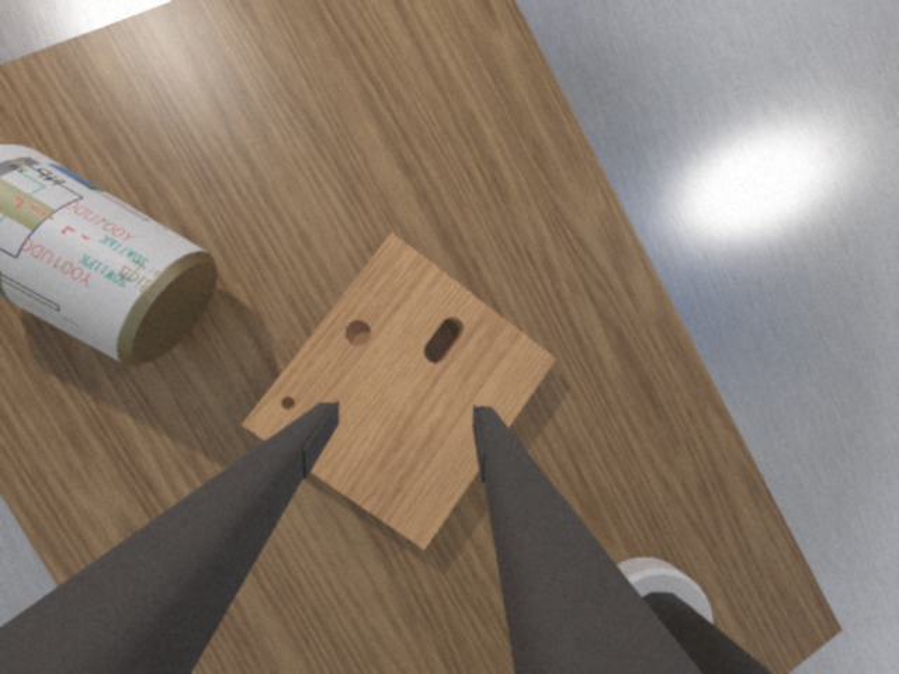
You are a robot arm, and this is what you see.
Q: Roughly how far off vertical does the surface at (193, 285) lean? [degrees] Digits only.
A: 0
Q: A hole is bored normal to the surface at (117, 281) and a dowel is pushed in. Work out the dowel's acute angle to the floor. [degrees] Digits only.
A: 85
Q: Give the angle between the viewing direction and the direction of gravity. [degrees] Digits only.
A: 10
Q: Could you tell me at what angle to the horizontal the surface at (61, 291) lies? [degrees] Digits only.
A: 23
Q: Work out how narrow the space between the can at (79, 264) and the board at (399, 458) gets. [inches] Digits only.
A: 2.4
